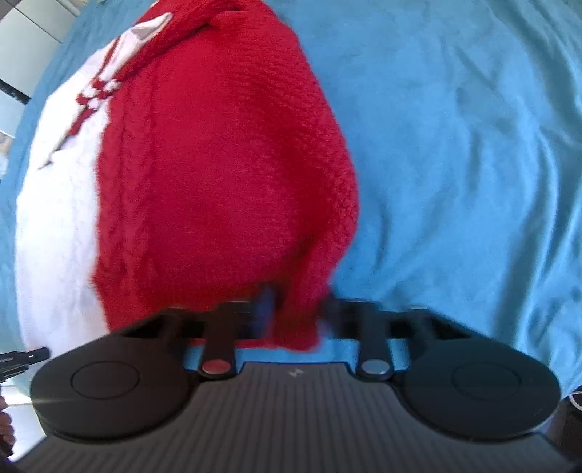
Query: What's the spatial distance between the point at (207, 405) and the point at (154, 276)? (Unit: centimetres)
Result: Around 16.8 centimetres.
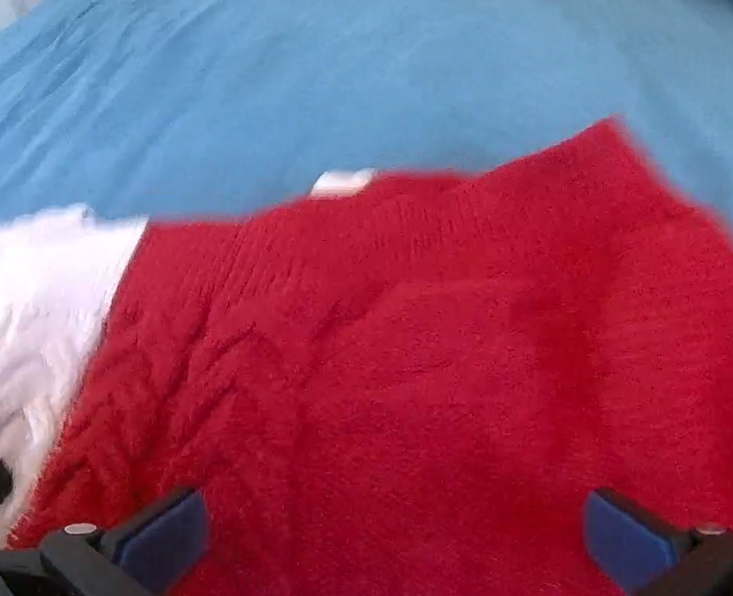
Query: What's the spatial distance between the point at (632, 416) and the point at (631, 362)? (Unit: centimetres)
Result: Around 2.1 centimetres.
